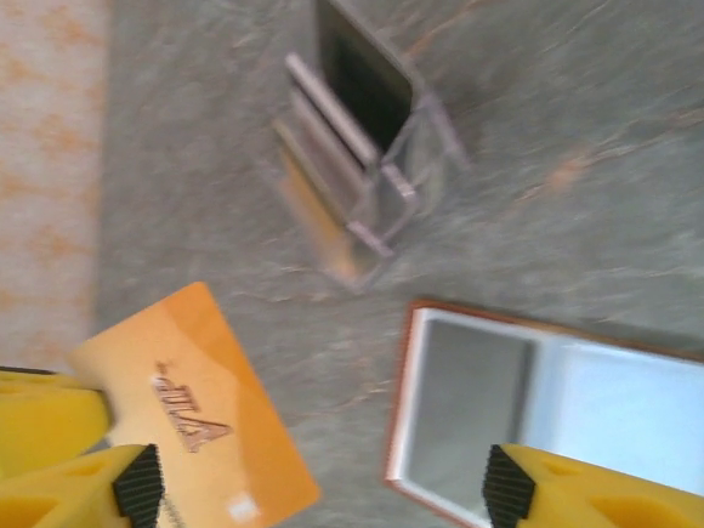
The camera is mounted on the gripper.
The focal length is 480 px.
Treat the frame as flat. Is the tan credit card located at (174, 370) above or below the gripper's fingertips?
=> Above.
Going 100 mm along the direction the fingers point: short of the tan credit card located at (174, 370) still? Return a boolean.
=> False
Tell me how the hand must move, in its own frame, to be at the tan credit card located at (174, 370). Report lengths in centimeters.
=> 4.9 cm left; 2.2 cm down; 6.2 cm forward.
